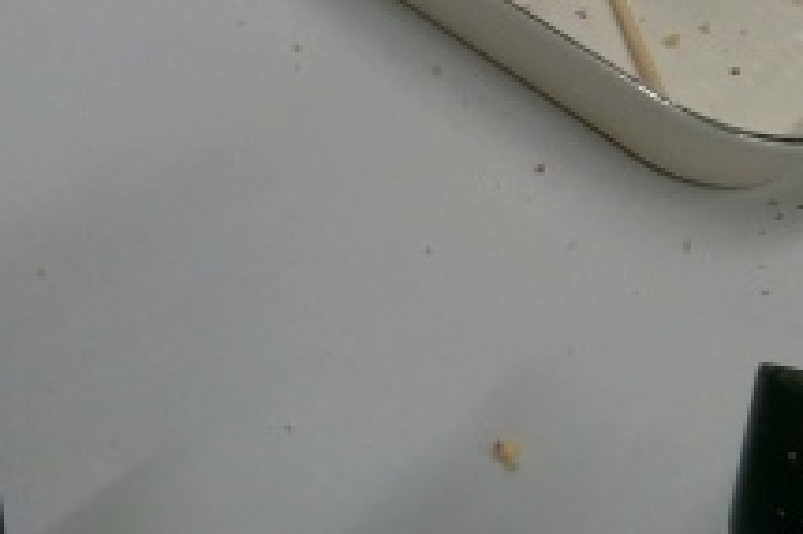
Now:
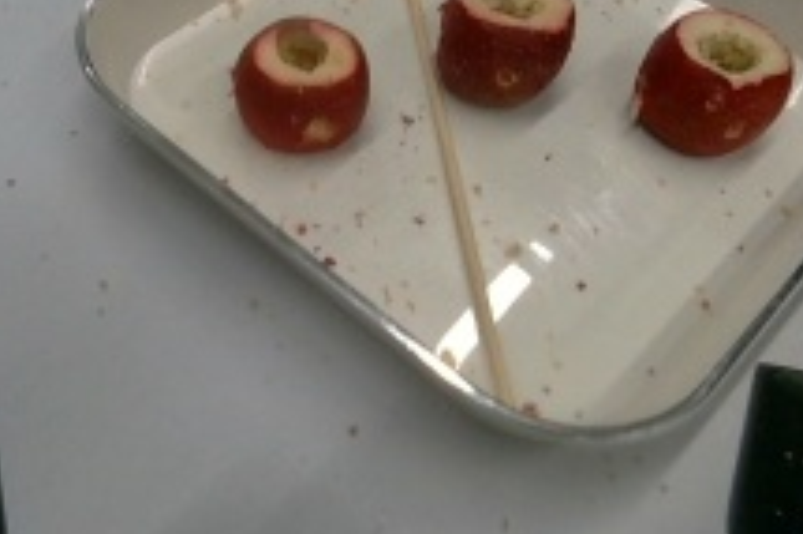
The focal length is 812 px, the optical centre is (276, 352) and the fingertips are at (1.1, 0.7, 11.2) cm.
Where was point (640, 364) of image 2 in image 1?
[794, 126]
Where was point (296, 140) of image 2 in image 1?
out of view
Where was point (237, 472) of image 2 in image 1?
[437, 192]
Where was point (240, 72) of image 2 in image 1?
out of view
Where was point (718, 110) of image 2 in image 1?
out of view
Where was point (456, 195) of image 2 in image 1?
out of view
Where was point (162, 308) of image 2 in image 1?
[353, 68]
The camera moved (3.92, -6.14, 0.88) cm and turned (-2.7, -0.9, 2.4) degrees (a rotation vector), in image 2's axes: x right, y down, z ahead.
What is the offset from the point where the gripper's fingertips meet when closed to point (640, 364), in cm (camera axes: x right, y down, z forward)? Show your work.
Match in image 1: (794, 126)
Lens distortion: small
Corrected for the turn = (794, 126) rotated by (2.7, 0.9, -2.4) degrees = (809, 59)
Parallax in y = 59 − 364 = -305 px
Pixels from centre = 59 − 352 = -293 px
Depth = (focal length × move down − pixels from centre × move ahead) / parallax = (812 × (-6.14) − (-293) × 0.88) / (-305) = (-4985.68 − (-257.84)) / (-305) = -4727.84 / (-305) = 15.5 cm
Right of the camera = (x − centre x) × depth / focal length = (640 − 276) × 15.5 / 812 = 6.9 cm
Down from the camera = (y − centre y) × depth / focal length = (364 − 352) × 15.5 / 812 = 0.2 cm
From the fingertips = (right, down, depth) − fingertips = (6.9, 0.2, 15.5) − (1.1, 0.7, 11.2) = (5.8, -0.5, 4.3) cm
Would closing now pinch that exact spot? no
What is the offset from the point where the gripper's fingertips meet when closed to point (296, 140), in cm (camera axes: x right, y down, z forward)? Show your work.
Match in image 1: out of view, so can't triangulate
Depth ≈ 17.1 cm
Right of the camera = (x − centre x) × depth / focal length = (296 − 276) × 17.1 / 812 = 0.4 cm
Down from the camera = (y − centre y) × depth / focal length = (140 − 352) × 17.1 / 812 = -4.5 cm
From the fingertips = (right, down, depth) − fingertips = (0.4, -4.5, 17.1) − (1.1, 0.7, 11.2) = (-0.7, -5.2, 5.9) cm
Would closing now pinch that exact spot? no
